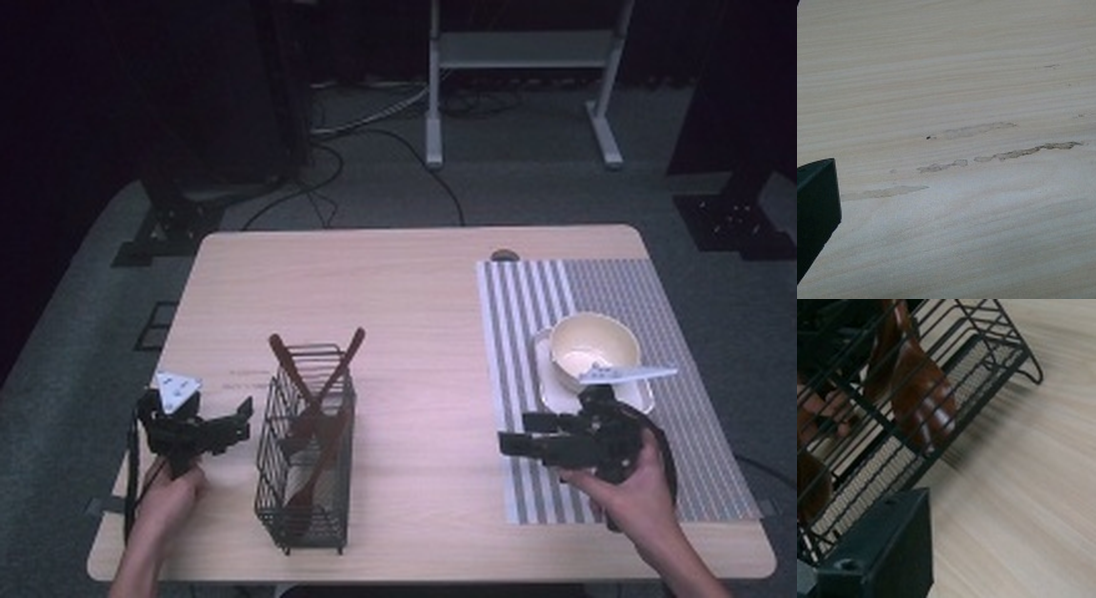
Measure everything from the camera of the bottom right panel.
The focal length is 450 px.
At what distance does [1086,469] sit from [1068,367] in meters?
0.10

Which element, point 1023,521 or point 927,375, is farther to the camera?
point 927,375

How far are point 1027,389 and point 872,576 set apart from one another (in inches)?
11.04

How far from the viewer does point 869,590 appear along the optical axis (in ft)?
0.22

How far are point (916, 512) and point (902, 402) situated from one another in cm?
21.7

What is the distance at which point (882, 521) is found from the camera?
86 millimetres

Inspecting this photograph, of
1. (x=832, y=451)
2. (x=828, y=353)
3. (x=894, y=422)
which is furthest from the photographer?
(x=832, y=451)

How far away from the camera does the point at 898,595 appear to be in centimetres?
7.8

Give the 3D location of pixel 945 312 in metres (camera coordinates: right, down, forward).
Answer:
(0.001, -0.148, 0.505)

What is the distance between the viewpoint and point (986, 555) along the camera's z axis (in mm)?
259

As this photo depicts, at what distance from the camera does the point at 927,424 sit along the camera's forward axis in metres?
0.29

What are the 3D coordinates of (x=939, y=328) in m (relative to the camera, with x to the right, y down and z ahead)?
(-0.006, -0.129, 0.502)

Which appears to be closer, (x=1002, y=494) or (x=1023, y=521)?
(x=1023, y=521)

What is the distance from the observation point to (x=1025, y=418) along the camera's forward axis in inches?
12.32

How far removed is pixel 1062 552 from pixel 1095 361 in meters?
0.14

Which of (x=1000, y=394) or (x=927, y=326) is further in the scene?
(x=927, y=326)

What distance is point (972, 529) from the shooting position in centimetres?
28.0

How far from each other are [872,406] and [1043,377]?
0.411 ft

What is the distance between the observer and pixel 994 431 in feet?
1.07

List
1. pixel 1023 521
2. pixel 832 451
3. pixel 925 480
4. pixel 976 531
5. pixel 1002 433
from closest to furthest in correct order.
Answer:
pixel 1023 521
pixel 976 531
pixel 1002 433
pixel 925 480
pixel 832 451

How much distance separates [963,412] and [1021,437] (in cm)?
4.2

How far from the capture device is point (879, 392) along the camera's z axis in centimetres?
32.2

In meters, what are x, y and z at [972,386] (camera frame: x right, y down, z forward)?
(0.023, -0.052, 0.383)
